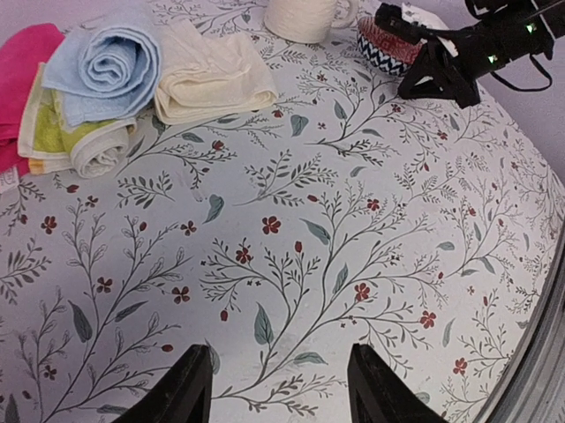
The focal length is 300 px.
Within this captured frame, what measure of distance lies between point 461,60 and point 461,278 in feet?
0.76

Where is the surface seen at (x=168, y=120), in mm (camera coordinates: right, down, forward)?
(-107, -84, 269)

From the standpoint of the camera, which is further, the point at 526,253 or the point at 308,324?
the point at 526,253

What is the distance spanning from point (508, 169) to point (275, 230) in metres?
0.39

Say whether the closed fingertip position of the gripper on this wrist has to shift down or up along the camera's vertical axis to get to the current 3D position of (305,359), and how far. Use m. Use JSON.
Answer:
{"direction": "down", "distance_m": 0.064}

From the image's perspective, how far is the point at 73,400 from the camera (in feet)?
0.51

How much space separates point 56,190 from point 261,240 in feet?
0.64

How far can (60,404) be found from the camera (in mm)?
149

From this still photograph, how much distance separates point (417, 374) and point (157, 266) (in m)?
0.23

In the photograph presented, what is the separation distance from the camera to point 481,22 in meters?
0.23

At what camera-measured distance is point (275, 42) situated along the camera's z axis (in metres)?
0.38

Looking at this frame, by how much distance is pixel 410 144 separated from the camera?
0.34 meters

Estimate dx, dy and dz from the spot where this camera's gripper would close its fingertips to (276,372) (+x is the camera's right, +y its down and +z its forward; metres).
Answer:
(-0.002, 0.070, 0.106)

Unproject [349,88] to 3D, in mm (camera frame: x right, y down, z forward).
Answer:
(89, -153, 359)

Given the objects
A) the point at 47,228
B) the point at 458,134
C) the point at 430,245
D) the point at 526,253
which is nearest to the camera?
the point at 47,228

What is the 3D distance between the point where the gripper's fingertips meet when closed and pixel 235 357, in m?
0.12

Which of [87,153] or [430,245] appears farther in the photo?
[430,245]

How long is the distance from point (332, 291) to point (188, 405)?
0.583ft

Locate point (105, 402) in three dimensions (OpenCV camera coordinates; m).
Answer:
(-0.126, 0.141, 0.161)

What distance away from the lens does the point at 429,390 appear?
0.21 m

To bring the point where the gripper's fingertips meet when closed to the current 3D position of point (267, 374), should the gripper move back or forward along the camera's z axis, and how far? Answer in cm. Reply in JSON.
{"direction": "forward", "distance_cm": 10.4}

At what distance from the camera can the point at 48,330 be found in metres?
0.17

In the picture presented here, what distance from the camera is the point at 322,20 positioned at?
0.36m

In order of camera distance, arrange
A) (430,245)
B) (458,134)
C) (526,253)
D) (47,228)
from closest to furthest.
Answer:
(47,228) → (430,245) → (526,253) → (458,134)

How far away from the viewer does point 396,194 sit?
29.6cm

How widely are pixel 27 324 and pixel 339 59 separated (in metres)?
0.47

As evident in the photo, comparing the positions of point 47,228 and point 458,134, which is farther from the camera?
point 458,134
